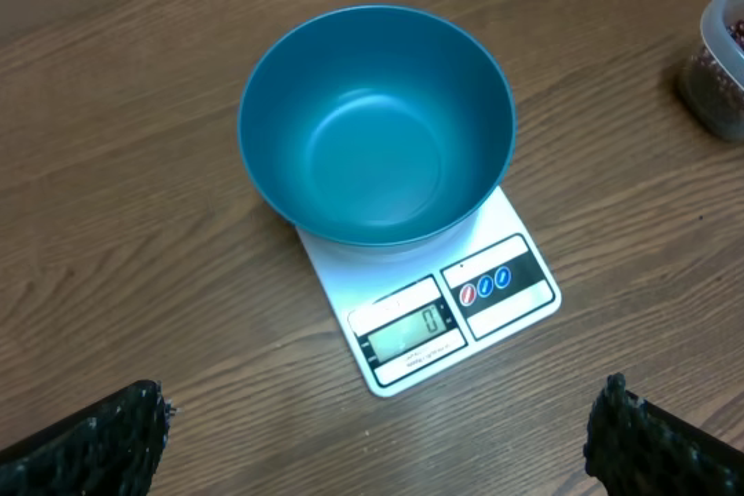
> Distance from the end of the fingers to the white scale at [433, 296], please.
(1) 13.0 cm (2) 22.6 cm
(2) 22.6 cm
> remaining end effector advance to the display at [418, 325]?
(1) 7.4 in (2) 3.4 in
(1) 7.4 in
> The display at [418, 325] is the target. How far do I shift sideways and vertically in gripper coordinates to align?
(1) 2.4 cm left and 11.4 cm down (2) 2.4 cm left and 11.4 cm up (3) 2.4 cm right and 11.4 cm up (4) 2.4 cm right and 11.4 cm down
(4) 2.4 cm right and 11.4 cm down
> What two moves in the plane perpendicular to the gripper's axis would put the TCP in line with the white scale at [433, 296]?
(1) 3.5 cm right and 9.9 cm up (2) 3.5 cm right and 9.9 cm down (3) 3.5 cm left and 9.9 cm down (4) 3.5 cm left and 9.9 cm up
(2) 3.5 cm right and 9.9 cm down
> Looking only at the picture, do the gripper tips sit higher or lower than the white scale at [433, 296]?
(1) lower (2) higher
(1) lower
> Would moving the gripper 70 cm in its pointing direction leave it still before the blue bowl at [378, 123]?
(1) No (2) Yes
(1) No
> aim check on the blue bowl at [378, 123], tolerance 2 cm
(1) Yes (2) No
(1) Yes
